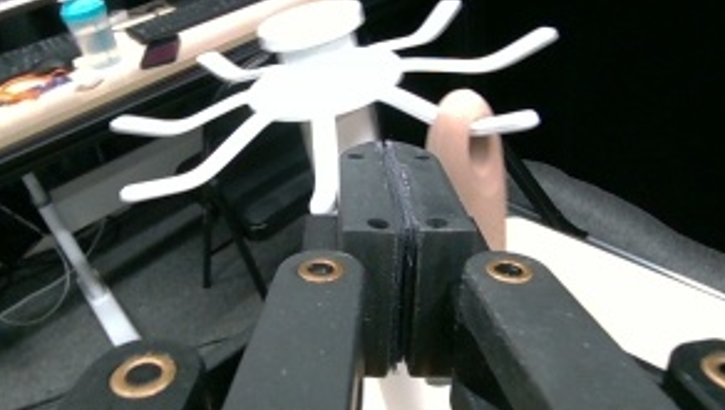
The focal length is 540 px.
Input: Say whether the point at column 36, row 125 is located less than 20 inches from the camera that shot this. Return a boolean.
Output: False
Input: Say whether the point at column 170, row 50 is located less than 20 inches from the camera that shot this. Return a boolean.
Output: False
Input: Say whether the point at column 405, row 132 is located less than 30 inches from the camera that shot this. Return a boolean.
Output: False
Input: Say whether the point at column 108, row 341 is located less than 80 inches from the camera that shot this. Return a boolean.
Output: True
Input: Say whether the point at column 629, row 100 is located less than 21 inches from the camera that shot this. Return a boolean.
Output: False
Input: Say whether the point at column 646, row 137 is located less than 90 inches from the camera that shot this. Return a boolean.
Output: True
